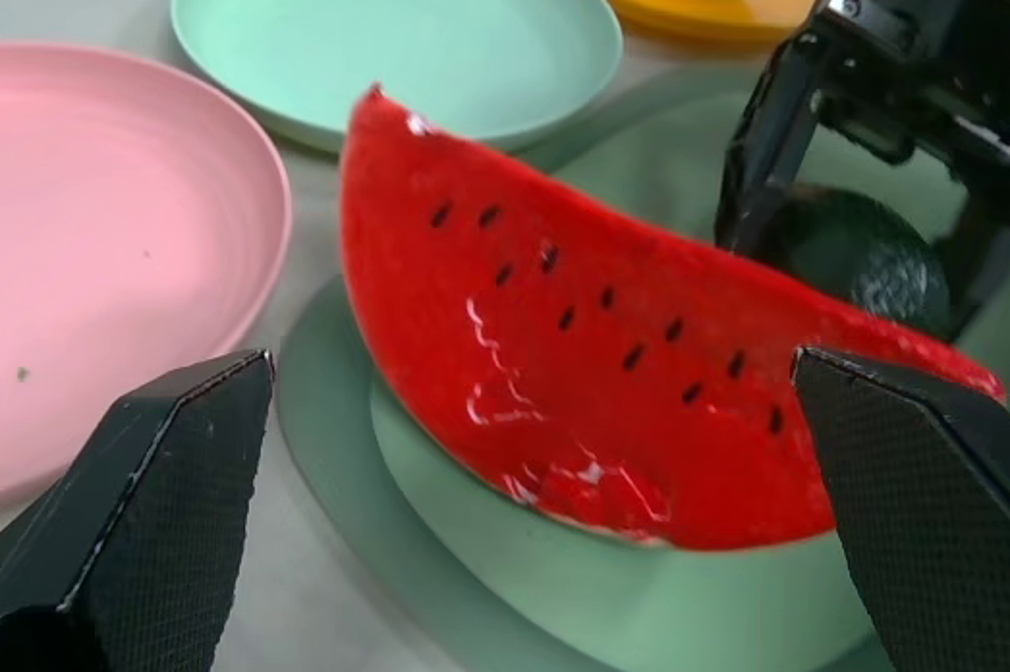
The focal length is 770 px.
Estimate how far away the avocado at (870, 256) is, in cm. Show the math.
Actual size: about 5.1 cm
Opposite edges: (777, 214), (949, 292)
Size in pixels = sqrt((949 - 777)^2 + (292 - 214)^2) = 189 px
Depth = focal length * actual size / size in pixels = 770 * 5.1 / 189 = 20.8 cm
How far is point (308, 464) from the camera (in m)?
0.202
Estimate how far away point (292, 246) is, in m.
0.256
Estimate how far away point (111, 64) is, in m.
0.279
